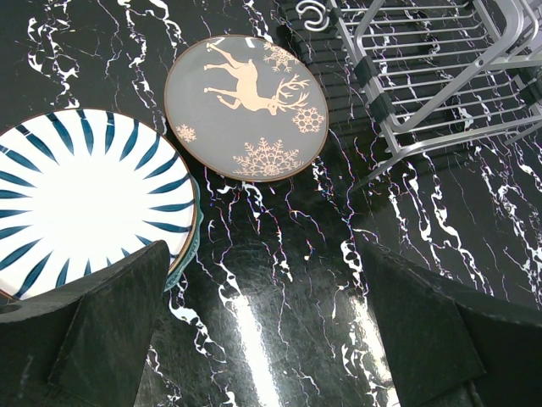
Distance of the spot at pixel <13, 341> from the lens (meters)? 0.058 m
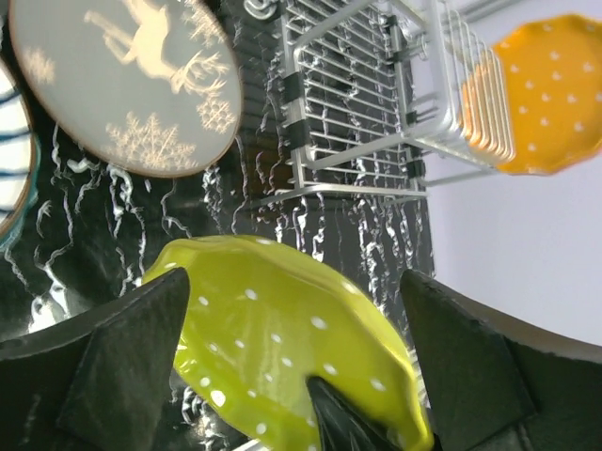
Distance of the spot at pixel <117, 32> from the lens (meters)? 0.338 m
